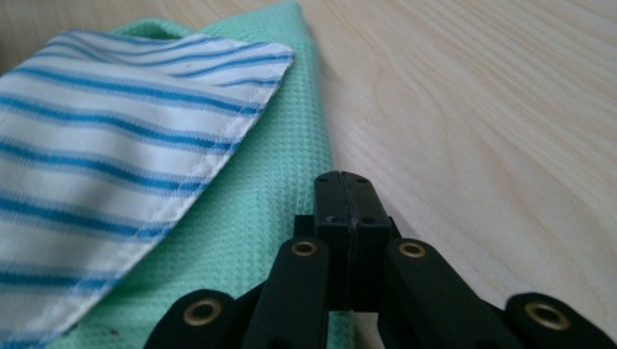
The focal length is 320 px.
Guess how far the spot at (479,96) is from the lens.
It's roughly 13.6 centimeters from the lens.
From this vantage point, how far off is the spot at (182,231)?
The depth is 9.7 centimeters.
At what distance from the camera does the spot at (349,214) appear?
The camera is 7.9 centimeters from the spot at (349,214).
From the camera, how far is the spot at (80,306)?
That's 8.5 centimeters.
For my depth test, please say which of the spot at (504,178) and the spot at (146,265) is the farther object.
The spot at (504,178), I'd say.
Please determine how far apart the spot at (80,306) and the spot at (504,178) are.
Roughly 14.3 centimeters in a straight line.
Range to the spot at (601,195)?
Roughly 11.2 centimeters.
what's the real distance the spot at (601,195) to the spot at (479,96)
5.7 centimeters or so.
